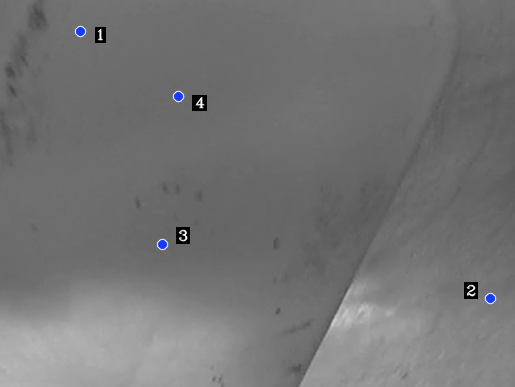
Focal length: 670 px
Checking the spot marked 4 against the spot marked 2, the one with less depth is the spot marked 4.
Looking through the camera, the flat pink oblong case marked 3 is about 10.8 centimetres away.
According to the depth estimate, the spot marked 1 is 9.9 centimetres from the camera.
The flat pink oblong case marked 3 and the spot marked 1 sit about 3.6 centimetres from each other.
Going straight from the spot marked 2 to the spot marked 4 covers 8.0 centimetres.
